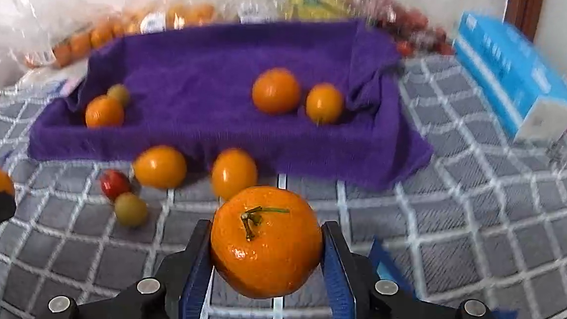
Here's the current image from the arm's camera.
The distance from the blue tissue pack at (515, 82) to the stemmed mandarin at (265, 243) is 273 millimeters.
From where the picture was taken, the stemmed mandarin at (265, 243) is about 95 millimeters away.
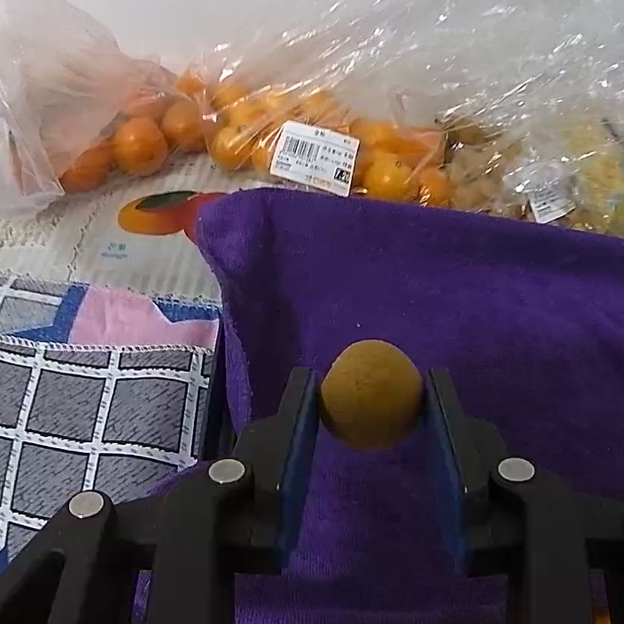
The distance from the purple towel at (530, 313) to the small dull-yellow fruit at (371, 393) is 176 millimeters.
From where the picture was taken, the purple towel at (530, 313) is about 260 millimeters away.
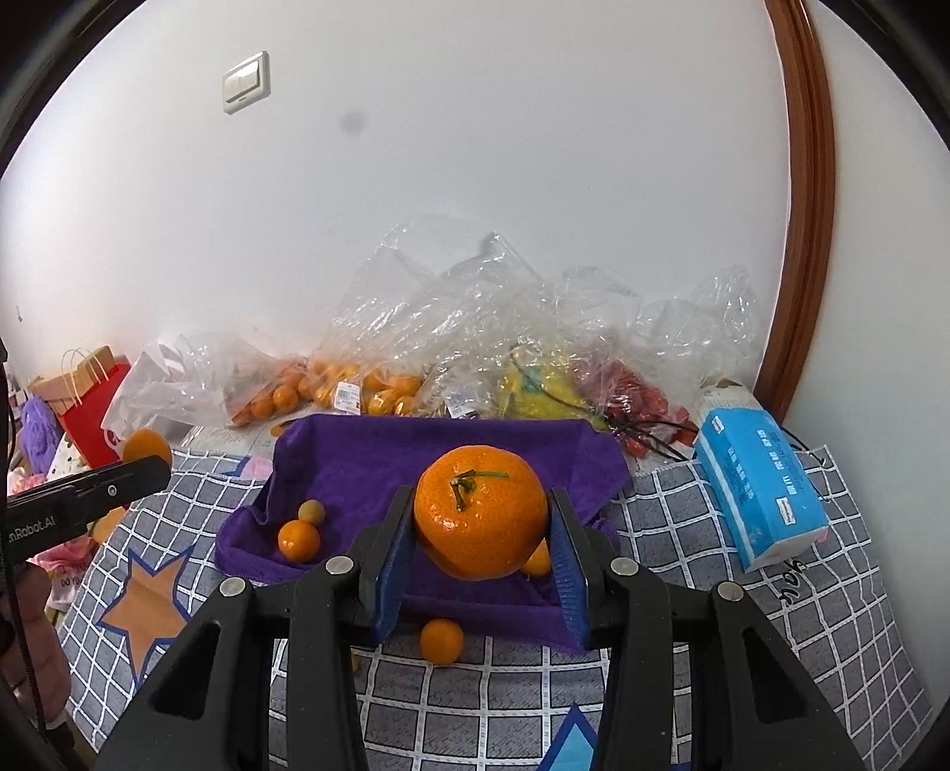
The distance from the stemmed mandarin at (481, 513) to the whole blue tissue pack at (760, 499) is 268 millimeters.
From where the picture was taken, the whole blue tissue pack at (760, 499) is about 228 millimeters away.
